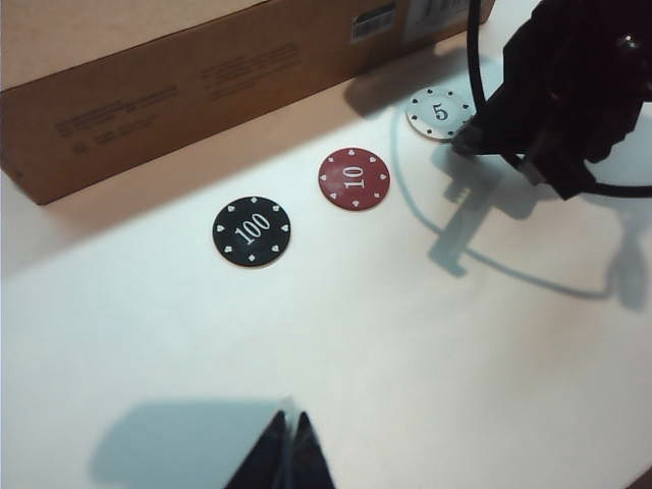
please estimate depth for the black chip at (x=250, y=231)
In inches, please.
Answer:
9.0 in
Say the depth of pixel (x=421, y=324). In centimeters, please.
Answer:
21.6 cm
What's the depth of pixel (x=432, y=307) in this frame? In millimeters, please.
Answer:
220 mm
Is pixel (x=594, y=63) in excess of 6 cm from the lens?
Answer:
yes
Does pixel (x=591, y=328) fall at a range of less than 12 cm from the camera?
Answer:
no
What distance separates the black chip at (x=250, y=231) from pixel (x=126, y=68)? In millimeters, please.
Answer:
88 mm
